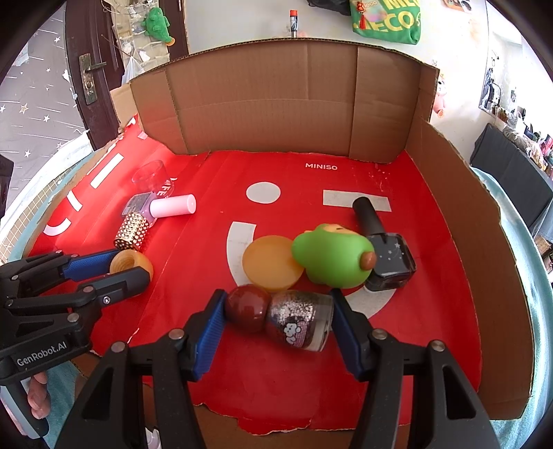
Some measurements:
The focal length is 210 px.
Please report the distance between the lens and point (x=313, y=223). 16.9 centimetres.
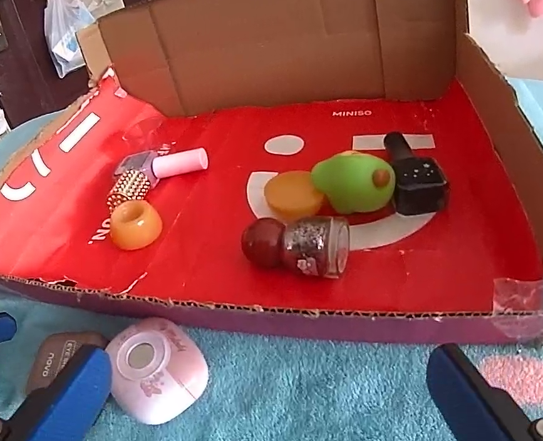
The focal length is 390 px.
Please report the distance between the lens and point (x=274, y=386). 15.9 centimetres.
